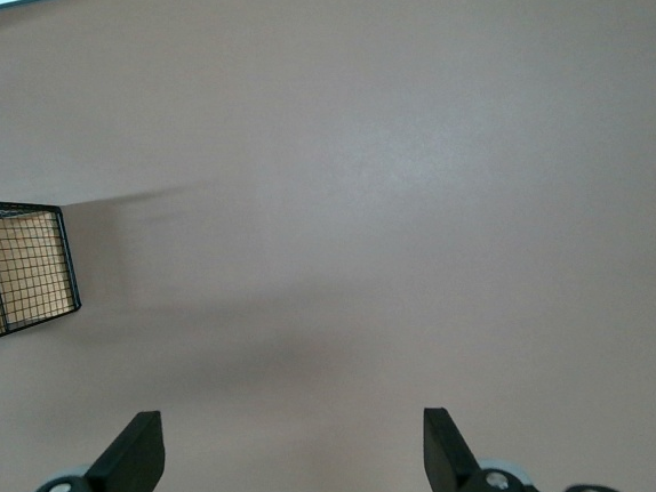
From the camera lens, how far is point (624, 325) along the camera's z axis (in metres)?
0.63

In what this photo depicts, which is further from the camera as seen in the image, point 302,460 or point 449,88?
point 302,460

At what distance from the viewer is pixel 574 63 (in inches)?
23.77

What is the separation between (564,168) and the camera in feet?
2.02

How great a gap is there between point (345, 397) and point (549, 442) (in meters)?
0.31

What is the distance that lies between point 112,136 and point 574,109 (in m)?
0.65

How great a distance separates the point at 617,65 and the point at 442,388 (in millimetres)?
508

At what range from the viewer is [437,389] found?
2.128ft

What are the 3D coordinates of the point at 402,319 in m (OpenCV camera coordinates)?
(0.109, 0.107, 0.642)

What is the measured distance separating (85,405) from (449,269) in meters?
0.59

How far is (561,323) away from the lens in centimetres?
63.3

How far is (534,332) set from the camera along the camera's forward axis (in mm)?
635

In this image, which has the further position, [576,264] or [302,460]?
[302,460]

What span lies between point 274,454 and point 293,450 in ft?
0.10

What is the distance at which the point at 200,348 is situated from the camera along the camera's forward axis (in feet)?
2.17

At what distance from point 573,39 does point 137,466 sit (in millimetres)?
702

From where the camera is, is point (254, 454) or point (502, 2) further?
point (254, 454)

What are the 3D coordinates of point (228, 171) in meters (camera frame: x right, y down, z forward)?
(-0.144, -0.107, 0.637)

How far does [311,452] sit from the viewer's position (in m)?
0.67

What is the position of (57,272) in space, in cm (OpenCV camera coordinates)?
(-39.5, 3.9, 63.7)

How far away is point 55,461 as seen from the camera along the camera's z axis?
68.5 cm
